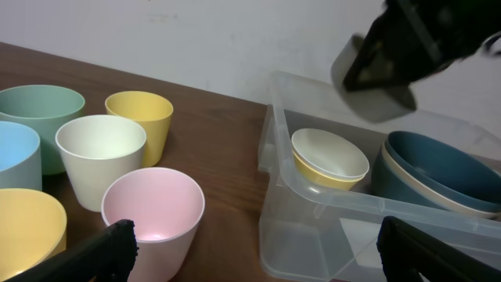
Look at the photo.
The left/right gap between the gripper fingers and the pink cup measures 9cm to the left.
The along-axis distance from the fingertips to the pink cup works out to 12cm.
